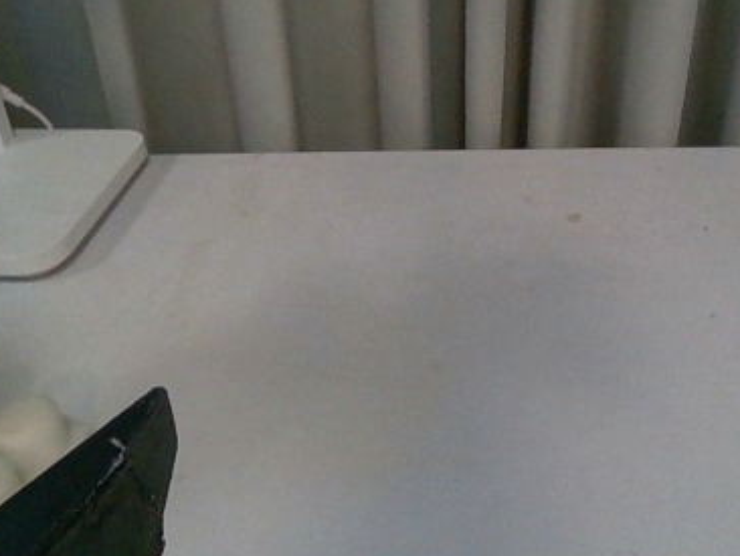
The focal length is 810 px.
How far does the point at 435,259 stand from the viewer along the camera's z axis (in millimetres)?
457

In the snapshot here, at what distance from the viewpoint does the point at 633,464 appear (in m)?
0.32

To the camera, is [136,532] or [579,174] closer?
[136,532]

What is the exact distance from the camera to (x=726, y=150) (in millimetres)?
558

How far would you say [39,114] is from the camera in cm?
58.7

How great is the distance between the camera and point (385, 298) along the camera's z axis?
1.402 feet

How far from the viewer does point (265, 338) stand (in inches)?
15.93

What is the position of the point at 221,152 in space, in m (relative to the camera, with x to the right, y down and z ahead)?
(-0.117, -0.100, 0.641)

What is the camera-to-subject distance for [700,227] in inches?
18.61

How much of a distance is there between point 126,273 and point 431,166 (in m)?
0.22

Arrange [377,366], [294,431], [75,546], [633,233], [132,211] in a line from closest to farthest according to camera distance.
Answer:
[75,546], [294,431], [377,366], [633,233], [132,211]

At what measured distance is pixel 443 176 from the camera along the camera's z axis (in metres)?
0.54

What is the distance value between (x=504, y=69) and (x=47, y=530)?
52.7 cm

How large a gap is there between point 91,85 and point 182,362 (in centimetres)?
31.6

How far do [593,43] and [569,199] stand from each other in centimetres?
12.8

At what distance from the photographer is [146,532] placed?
0.09 m

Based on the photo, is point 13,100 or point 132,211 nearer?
point 132,211

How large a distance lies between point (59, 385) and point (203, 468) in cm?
9.4

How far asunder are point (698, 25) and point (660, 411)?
1.083 ft

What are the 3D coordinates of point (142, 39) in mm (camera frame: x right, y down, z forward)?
(-165, -174, 588)

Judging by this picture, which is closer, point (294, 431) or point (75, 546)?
point (75, 546)

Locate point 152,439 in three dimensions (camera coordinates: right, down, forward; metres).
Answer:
(-0.025, 0.018, 0.095)

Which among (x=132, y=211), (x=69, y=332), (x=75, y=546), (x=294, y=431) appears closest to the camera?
(x=75, y=546)
